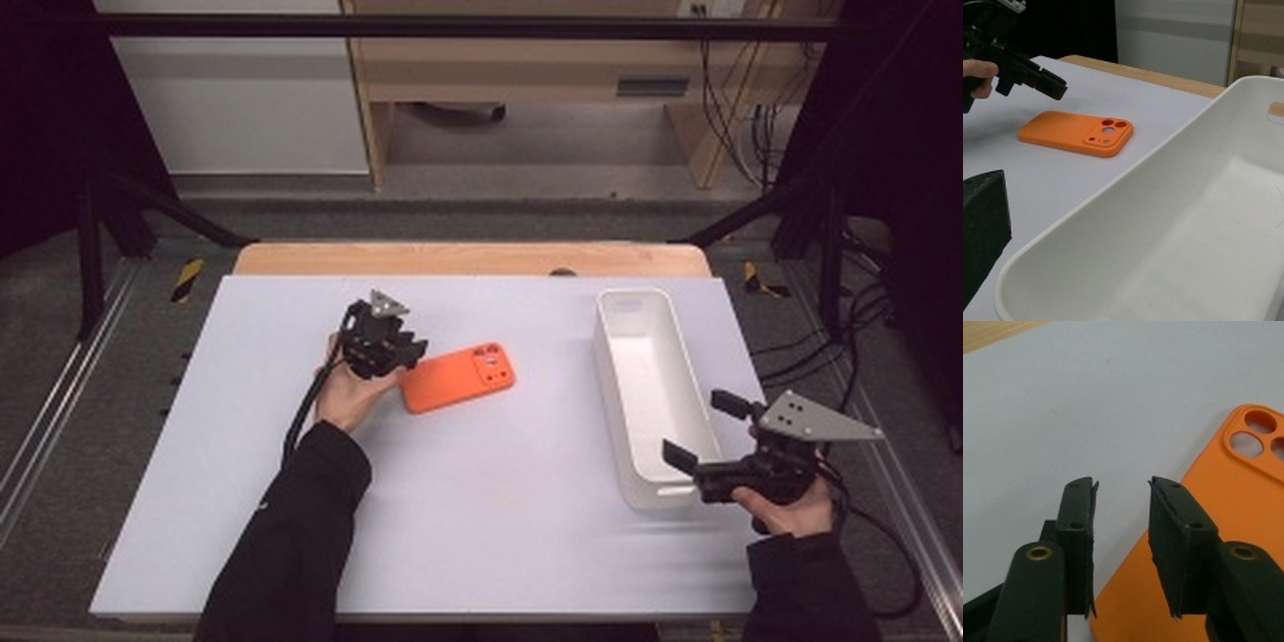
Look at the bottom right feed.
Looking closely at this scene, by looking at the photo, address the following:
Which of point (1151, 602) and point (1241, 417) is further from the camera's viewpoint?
point (1241, 417)

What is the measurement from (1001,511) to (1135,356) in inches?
5.52

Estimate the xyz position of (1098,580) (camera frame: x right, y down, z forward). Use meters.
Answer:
(-0.012, 0.044, 0.138)

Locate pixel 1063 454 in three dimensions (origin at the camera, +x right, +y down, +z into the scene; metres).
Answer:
(-0.033, -0.015, 0.171)

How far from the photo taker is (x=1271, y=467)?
161mm

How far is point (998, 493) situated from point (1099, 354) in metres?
0.12

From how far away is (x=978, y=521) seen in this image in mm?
146

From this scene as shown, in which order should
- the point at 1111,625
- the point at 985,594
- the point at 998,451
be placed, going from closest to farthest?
the point at 985,594 → the point at 1111,625 → the point at 998,451

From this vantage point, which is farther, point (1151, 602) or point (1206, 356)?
point (1206, 356)

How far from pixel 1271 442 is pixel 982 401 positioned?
167mm

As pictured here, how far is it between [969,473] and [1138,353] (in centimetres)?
13.9

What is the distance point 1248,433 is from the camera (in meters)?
0.17

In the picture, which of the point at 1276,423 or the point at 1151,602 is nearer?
the point at 1151,602

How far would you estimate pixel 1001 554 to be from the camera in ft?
0.46

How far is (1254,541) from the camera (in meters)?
0.14

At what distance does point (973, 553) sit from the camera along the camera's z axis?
0.14 m

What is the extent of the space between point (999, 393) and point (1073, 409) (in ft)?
0.16

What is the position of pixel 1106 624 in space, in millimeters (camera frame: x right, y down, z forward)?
(-7, 55, 119)

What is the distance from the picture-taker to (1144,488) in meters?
0.17

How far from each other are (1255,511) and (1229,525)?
0.050 feet

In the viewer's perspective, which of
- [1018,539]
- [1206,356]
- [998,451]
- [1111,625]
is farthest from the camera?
[1206,356]

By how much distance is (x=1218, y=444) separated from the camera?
0.17m

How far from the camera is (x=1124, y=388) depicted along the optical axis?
20.2 cm
